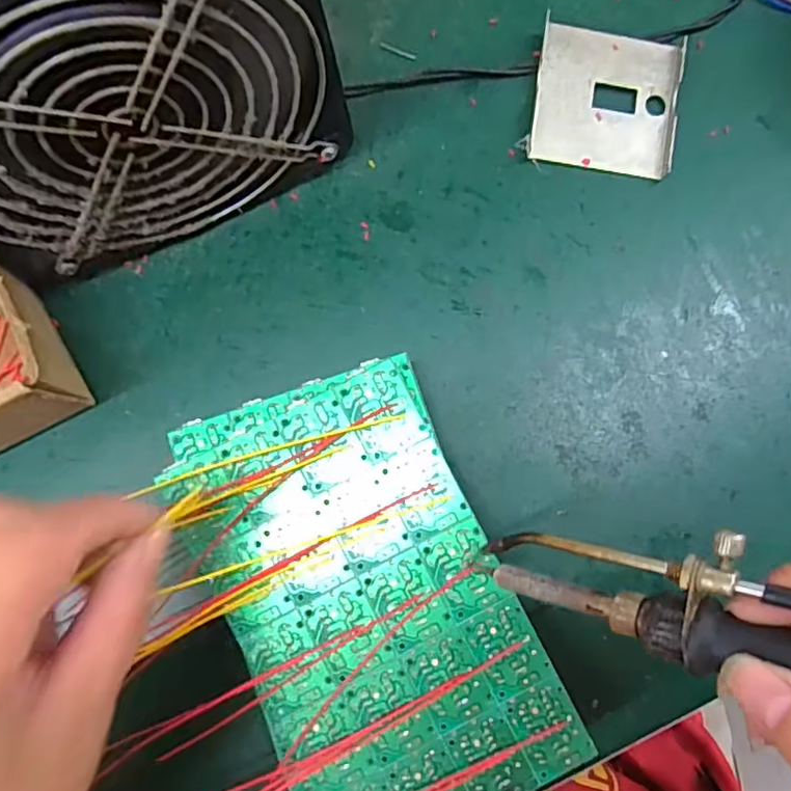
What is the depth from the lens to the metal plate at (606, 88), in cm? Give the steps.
Edge pixels: (534, 94), (677, 117)
Physical size across the line of sight ≈ 6.9 cm
Size in the image = √((677 − 534)² + (117 − 94)²) = 145 px
Focal length ≈ 600 px
Depth = focal length × physical size ÷ size in the image = 600 × 6.9 ÷ 145 = 28.6 cm
